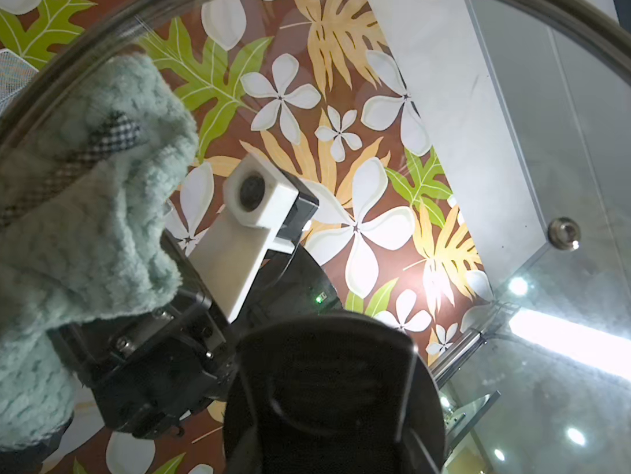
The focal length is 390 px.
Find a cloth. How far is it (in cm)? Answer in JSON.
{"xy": [65, 250], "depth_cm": 12.9}
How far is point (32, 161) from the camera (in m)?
0.141
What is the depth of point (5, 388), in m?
0.139
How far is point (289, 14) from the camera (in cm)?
71.4
